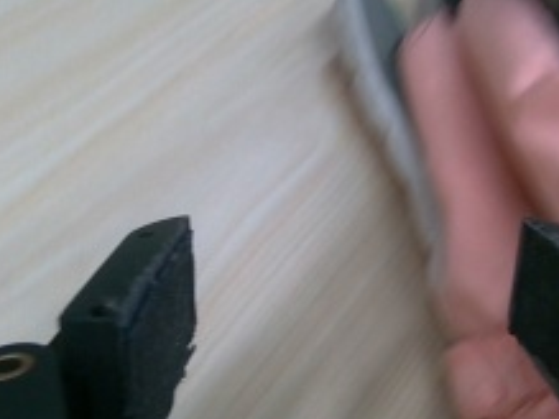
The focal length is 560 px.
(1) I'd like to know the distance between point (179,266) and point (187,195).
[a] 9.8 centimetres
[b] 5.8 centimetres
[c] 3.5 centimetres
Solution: [a] 9.8 centimetres
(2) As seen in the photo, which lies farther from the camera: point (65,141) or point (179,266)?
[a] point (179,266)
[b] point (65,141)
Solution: [b] point (65,141)
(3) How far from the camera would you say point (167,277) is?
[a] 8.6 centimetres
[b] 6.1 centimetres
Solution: [a] 8.6 centimetres
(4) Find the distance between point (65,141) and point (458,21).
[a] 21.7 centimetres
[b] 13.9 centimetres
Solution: [b] 13.9 centimetres
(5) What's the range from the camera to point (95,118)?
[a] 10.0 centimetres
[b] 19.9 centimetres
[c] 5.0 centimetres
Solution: [b] 19.9 centimetres
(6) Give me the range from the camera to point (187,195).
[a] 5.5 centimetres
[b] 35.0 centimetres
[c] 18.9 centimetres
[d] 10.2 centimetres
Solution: [c] 18.9 centimetres
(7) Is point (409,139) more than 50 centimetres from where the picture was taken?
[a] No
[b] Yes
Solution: [a] No
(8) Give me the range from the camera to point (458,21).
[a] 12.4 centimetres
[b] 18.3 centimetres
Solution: [b] 18.3 centimetres
